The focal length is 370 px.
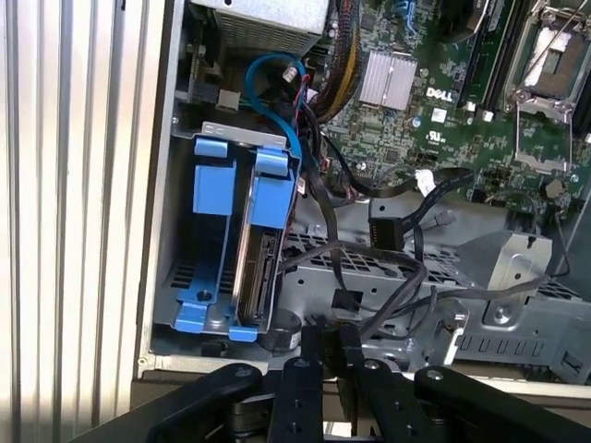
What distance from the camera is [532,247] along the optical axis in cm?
30.1

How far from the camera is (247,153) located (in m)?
0.205

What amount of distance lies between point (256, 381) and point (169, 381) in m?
0.132

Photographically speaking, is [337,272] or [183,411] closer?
[183,411]

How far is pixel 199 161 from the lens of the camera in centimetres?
19.2

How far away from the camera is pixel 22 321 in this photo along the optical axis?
0.365 metres

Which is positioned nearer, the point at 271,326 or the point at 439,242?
the point at 271,326

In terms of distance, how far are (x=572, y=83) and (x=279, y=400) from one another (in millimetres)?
413

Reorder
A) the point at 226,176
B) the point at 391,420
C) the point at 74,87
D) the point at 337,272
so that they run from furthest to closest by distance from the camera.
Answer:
the point at 74,87, the point at 337,272, the point at 226,176, the point at 391,420

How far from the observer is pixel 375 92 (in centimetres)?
31.7

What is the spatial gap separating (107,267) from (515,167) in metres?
0.422

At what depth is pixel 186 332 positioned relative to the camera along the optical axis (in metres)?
0.223

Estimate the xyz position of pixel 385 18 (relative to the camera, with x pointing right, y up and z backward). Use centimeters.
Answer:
(7.6, 17.6, -30.7)

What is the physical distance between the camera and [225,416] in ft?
0.329

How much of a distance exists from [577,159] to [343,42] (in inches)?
11.75

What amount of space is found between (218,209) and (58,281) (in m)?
0.263

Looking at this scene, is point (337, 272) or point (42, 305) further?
point (42, 305)

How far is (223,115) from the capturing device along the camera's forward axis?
238mm

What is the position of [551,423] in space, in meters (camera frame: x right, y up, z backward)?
(0.058, -0.045, -0.082)

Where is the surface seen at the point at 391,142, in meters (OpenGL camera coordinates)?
(0.089, 0.078, -0.340)

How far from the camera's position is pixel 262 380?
108mm

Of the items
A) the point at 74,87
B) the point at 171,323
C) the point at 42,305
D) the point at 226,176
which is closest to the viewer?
the point at 226,176

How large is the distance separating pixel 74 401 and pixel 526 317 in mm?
472
